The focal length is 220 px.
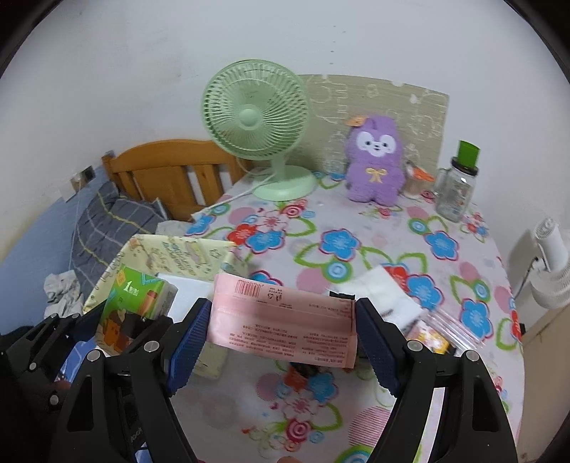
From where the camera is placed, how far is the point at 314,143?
0.56m

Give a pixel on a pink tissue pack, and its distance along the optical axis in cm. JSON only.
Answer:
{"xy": [283, 324], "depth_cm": 10.5}

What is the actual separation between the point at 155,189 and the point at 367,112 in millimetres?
920

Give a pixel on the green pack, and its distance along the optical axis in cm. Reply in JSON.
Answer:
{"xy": [137, 299], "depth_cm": 12.3}

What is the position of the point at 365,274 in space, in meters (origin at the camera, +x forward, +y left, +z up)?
(0.308, -0.121, -0.045)

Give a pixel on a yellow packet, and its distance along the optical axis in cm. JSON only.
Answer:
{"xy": [428, 337], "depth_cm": 21.5}

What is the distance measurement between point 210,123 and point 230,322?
1.365ft

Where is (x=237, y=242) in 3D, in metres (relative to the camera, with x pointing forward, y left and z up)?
(0.415, 0.088, 0.004)

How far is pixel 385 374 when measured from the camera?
68 mm

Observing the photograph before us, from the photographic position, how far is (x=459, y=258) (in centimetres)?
32.6

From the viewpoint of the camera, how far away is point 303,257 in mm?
370

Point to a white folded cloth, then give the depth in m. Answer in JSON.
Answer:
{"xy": [388, 292], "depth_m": 0.274}

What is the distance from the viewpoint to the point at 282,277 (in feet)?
1.13

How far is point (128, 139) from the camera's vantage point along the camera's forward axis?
30.00 inches

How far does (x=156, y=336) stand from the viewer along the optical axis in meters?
0.12

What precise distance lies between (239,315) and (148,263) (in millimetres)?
304

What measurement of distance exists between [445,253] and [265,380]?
0.38m

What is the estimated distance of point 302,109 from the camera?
1.124 feet

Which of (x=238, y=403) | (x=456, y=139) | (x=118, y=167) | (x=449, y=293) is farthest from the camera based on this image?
(x=118, y=167)

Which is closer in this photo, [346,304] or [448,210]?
[346,304]

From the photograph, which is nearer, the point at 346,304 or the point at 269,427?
the point at 346,304
